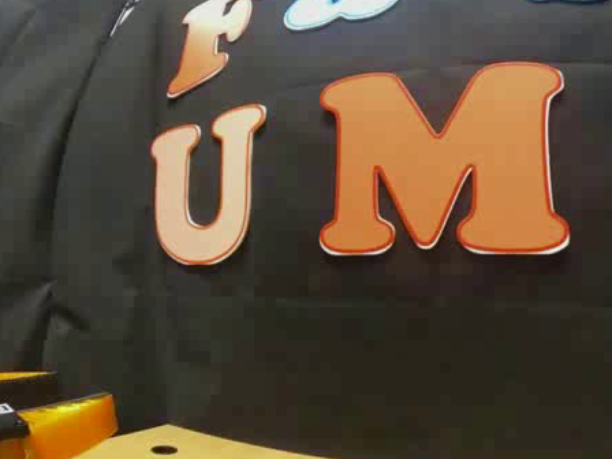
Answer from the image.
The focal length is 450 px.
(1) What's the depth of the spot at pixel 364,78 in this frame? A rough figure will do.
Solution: 650 millimeters
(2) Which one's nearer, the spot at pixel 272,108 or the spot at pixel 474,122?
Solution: The spot at pixel 474,122
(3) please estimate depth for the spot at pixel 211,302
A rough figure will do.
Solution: 785 millimeters
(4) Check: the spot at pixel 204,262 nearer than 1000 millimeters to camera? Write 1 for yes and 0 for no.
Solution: 1
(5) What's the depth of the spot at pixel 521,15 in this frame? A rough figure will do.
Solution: 542 millimeters
